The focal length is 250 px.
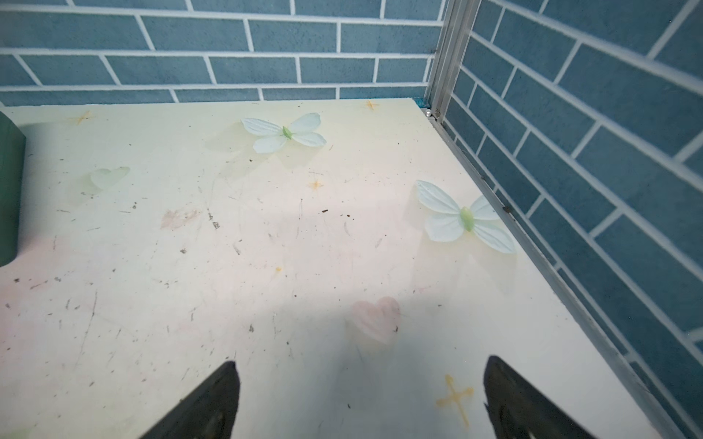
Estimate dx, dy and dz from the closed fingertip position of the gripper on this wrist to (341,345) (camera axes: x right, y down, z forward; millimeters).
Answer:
(-12, 27, 77)

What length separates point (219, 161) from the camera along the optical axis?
0.943ft

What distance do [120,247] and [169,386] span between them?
0.409 ft

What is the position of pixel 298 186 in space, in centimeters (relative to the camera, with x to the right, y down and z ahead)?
(-5.9, -3.9, 27.1)

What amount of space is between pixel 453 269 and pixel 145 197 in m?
0.302

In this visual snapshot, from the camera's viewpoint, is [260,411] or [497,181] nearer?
[260,411]

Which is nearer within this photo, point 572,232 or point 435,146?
point 572,232

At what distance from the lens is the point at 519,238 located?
0.299m

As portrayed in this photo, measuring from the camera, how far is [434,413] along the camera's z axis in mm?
151

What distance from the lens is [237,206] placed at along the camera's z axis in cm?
24.5

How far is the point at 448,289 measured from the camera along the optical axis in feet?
0.680

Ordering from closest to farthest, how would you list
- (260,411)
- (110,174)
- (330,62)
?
(260,411)
(110,174)
(330,62)

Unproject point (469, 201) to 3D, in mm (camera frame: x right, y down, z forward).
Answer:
(133, -25, 281)

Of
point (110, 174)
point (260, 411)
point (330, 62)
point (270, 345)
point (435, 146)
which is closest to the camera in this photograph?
point (260, 411)

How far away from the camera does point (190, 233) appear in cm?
22.0

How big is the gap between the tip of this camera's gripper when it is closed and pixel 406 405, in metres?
0.084

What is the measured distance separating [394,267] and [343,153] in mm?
165

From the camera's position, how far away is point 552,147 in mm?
270

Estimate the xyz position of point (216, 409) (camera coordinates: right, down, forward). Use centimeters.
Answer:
(-4.4, 5.6, 8.0)

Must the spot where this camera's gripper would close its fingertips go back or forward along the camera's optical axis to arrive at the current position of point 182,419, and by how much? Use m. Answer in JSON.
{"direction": "back", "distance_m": 0.027}

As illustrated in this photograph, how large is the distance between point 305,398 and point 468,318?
130 millimetres

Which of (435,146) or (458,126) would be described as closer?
(435,146)

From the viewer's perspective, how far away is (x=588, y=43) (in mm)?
226

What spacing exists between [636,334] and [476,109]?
1.005 ft

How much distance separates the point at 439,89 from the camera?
0.432 metres

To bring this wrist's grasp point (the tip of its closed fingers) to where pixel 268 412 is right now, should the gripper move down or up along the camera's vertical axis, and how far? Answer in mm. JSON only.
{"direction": "down", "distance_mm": 52}

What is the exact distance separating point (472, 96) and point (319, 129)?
0.241 meters
